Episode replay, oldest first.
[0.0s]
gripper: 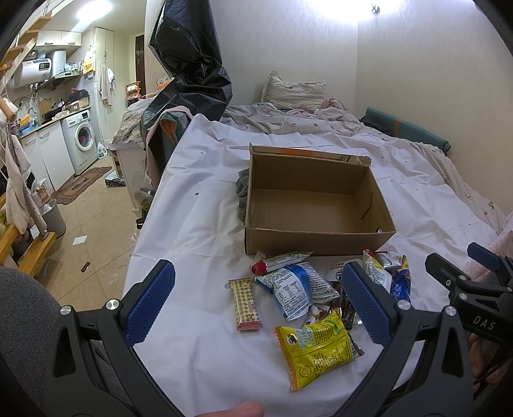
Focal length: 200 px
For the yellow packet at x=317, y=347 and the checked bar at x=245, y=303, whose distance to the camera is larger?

The checked bar.

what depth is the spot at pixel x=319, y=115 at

126.2 centimeters.

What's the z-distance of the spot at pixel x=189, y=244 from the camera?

37.8 centimeters.

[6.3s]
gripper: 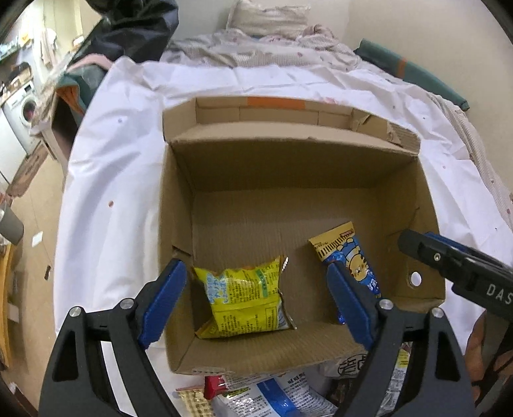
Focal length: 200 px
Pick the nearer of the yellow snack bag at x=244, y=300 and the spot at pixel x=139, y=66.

The yellow snack bag at x=244, y=300.

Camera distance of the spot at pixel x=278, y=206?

25.3 centimeters.

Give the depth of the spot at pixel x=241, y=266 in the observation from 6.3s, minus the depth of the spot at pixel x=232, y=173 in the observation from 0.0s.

-39.8 centimeters.

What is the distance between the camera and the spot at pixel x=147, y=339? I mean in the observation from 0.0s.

20.6 centimeters.

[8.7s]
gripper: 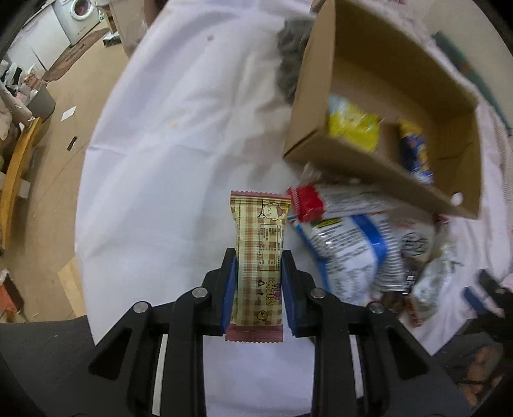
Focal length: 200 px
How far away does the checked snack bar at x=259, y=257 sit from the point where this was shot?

11.1 centimeters.

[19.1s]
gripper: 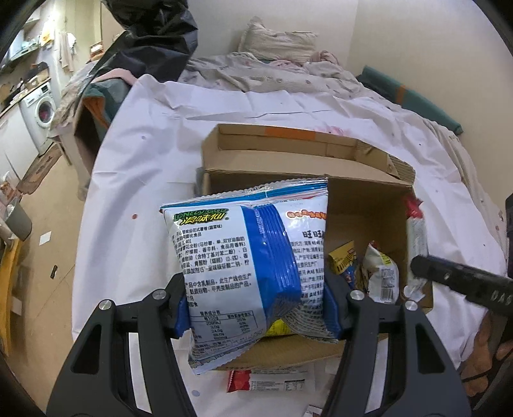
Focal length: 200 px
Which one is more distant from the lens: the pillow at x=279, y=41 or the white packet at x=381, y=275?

The pillow.

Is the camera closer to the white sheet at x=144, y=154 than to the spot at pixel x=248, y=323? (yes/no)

No.

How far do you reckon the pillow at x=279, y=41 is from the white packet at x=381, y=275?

151.4 centimeters.

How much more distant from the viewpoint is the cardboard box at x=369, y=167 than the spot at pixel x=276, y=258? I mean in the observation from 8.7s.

2.6 centimeters.

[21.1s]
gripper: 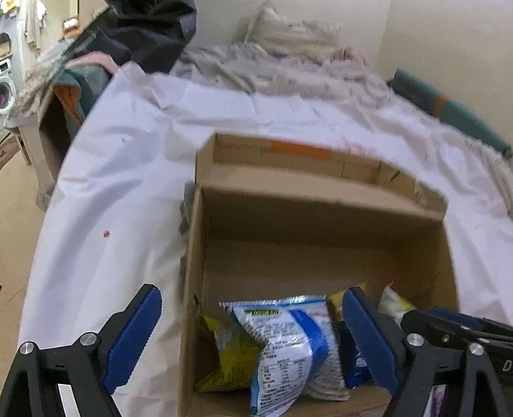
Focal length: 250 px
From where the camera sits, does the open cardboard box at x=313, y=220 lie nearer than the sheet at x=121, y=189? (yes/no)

Yes.

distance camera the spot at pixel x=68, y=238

25.8 centimeters.

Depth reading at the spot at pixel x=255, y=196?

20.7 centimeters.

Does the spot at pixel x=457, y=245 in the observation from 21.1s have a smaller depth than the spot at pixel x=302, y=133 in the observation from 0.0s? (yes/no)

Yes.

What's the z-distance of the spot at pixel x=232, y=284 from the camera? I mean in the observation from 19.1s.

7.4 centimeters.

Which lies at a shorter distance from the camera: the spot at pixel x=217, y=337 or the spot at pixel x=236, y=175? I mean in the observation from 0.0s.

The spot at pixel x=217, y=337.

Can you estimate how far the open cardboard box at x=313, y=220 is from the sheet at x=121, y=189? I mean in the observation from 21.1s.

29.5 centimeters.

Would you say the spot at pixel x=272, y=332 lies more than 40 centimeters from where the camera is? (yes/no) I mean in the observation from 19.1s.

No.

